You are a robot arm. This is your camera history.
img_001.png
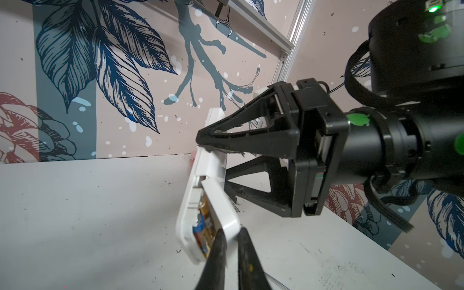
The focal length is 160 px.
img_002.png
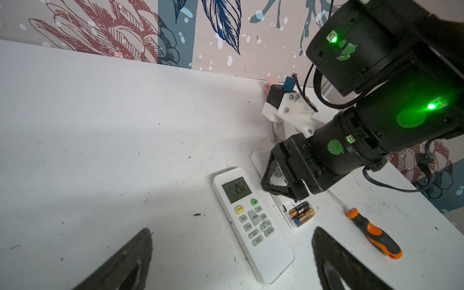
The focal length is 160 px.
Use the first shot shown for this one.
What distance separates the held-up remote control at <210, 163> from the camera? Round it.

12 centimeters

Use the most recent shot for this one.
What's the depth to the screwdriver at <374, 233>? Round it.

26 centimeters

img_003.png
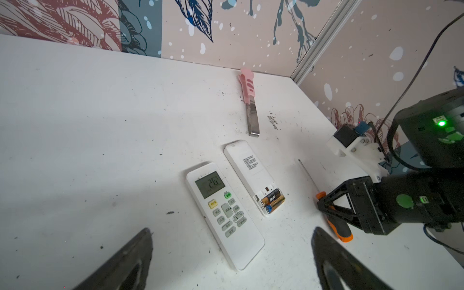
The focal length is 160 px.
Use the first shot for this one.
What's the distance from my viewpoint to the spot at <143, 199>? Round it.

30 centimeters

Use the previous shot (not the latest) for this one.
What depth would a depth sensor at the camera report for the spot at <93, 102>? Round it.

26 centimeters

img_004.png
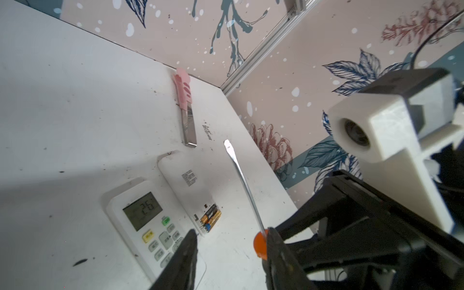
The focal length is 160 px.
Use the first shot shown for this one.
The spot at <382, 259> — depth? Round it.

35 centimeters

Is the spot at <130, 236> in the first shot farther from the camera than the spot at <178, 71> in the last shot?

No

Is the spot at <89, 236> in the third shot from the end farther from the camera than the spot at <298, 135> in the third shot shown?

No

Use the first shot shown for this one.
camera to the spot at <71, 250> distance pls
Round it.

20 centimeters

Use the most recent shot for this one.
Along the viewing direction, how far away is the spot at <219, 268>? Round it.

23 centimeters

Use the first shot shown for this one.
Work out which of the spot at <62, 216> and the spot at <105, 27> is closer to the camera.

The spot at <62, 216>

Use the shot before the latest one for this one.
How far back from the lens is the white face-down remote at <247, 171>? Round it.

28 centimeters

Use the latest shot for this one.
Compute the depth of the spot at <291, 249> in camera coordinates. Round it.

13 centimeters

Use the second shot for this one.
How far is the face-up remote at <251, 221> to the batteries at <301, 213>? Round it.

9 centimeters

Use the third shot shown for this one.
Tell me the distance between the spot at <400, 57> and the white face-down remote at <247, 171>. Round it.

57 centimeters

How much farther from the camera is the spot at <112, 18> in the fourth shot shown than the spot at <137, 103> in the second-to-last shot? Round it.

6 centimeters

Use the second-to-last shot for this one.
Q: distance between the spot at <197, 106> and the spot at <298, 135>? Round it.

28 centimeters

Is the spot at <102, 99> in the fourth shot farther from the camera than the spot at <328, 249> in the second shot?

Yes

